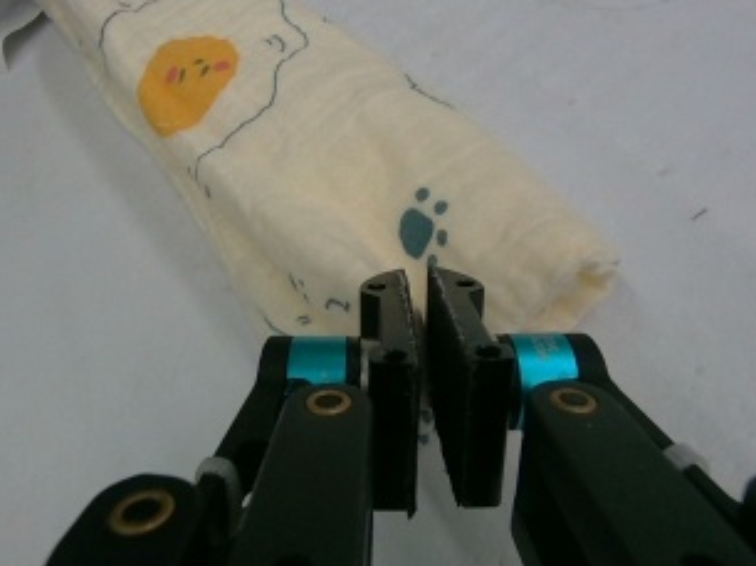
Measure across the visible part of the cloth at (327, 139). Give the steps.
Actual span ≈ 7.8 cm
Endpoints: (226, 261), (391, 64)
Span in pixels = √((391 - 226)² + (261 - 64)²) = 257 px
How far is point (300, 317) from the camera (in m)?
0.13
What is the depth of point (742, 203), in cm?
12.6
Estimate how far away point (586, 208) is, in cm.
13.6
